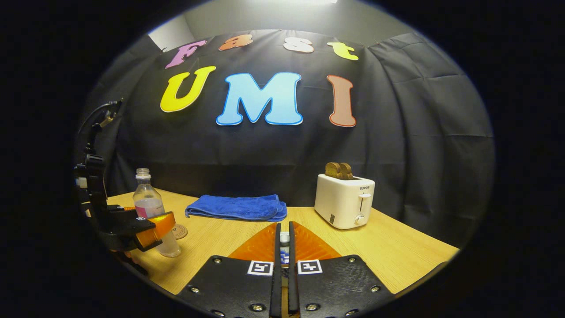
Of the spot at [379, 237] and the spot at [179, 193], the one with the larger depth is the spot at [179, 193].
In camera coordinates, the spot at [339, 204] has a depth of 36 cm.
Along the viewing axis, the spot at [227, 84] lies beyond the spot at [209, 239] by 25 cm.
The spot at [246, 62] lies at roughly 53 cm from the camera.
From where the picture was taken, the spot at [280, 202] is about 56 cm away.
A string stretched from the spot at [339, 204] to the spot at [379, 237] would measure 18 cm.
